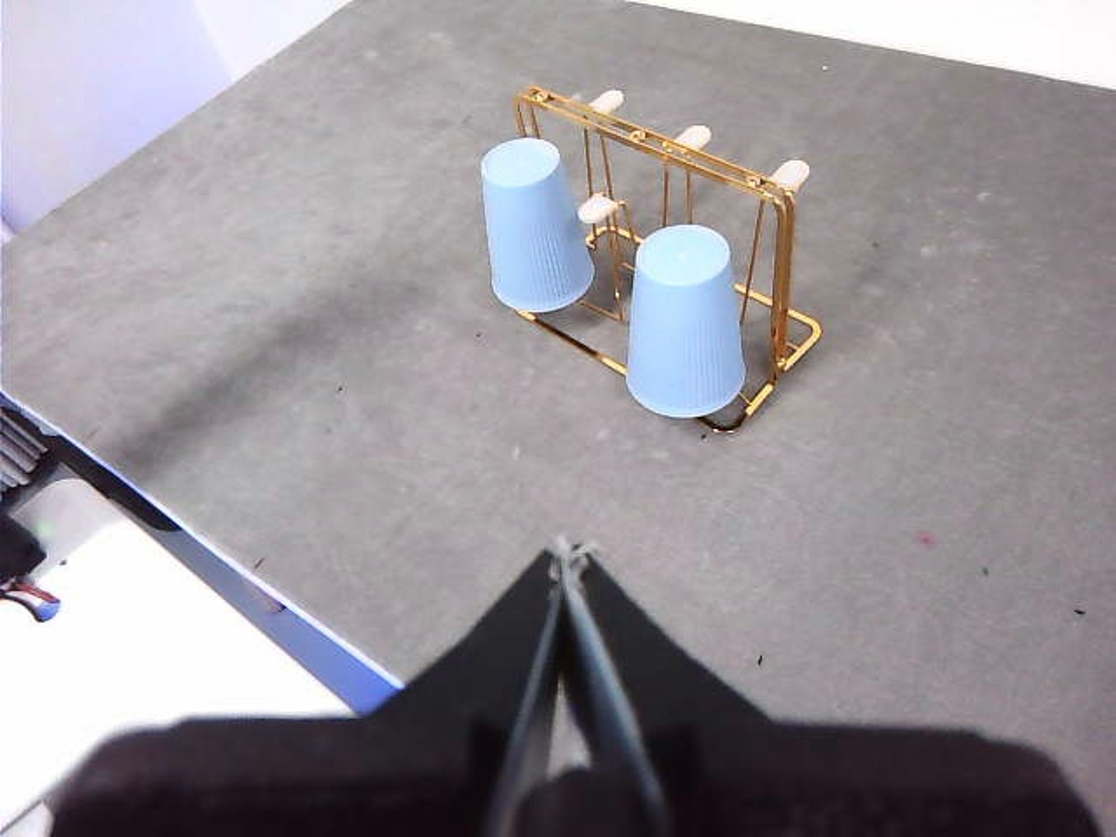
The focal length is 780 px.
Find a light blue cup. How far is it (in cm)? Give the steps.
Location: (541, 260)
Endpoints: (527, 137), (546, 311)
Size in pixels = √((546 − 527)² + (311 − 137)²) = 175 px
Real size ≈ 11.8 cm
Distance = focal length × real size ÷ size in pixels = 780 × 11.8 ÷ 175 = 52.6 cm
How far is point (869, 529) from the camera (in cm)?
50.5
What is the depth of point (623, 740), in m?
0.081
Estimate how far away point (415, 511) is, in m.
0.561
